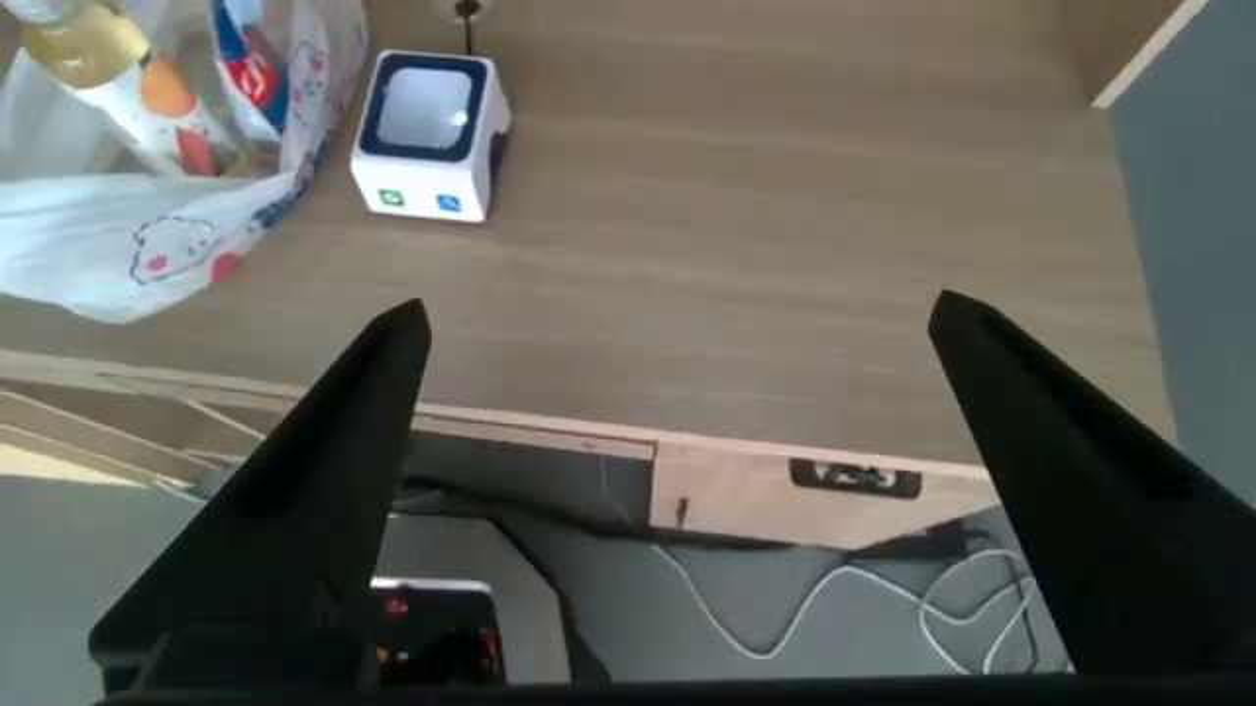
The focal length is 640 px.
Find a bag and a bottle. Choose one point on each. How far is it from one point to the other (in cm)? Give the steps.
Bag: pixel (120, 242), depth ≈ 42.8 cm
Bottle: pixel (85, 40), depth ≈ 39.3 cm
Gap in the image plane ≈ 11.9 cm
Depth gap = 42.8 - 39.3 = 3.5 cm
Total distance = √(gap in the image plane² + depth gap²) = √(11.9² + 3.5²) = 12.4 cm
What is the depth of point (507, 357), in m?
0.468
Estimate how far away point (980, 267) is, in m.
0.503
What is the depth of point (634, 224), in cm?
51.4
